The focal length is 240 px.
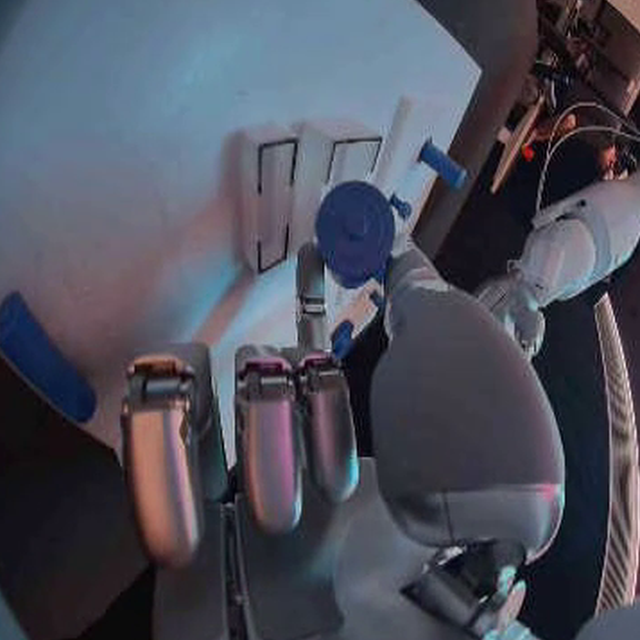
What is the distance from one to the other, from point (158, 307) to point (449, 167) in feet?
0.724

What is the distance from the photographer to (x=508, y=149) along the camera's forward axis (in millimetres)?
1015

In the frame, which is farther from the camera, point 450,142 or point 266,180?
point 450,142

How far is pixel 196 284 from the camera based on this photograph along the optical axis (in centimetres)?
11.0

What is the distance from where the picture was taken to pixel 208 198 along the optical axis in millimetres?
90

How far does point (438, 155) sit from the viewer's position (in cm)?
17.3

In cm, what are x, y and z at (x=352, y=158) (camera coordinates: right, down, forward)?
(1.5, -6.5, 11.0)

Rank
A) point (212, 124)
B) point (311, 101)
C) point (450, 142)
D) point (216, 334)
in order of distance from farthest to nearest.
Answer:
point (450, 142), point (216, 334), point (311, 101), point (212, 124)

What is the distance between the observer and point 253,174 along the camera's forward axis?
88 mm

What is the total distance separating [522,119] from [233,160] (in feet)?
5.652

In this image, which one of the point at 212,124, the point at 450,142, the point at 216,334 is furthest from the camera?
the point at 450,142

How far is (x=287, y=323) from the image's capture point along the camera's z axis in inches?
7.99

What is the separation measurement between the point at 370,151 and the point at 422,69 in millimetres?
80

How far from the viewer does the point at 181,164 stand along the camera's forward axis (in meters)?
0.074

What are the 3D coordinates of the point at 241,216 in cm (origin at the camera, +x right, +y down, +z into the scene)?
(-3.8, -3.9, 10.8)

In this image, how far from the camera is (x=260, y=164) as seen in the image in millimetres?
84

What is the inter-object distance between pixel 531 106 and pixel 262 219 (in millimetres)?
1718

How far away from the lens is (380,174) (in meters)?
0.165

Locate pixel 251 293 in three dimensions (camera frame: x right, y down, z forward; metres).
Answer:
(-0.042, -0.013, 0.146)

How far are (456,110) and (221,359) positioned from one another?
290 millimetres

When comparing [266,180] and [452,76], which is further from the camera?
[452,76]

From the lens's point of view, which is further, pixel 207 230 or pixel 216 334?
pixel 216 334

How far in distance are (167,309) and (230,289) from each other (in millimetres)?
36
